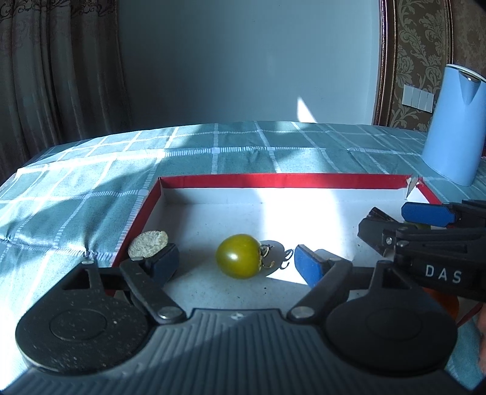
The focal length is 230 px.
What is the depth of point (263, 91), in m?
0.924
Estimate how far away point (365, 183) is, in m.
0.234
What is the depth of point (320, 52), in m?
0.770
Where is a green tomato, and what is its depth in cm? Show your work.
Location: (238, 258)
Edges: (215, 256), (260, 256)
Size in pixels = 260 − 215 = 45 px
Actual size ≈ 3.2 cm
Depth = focal length × actual size / size in pixels = 230 × 3.2 / 45 = 16.4 cm
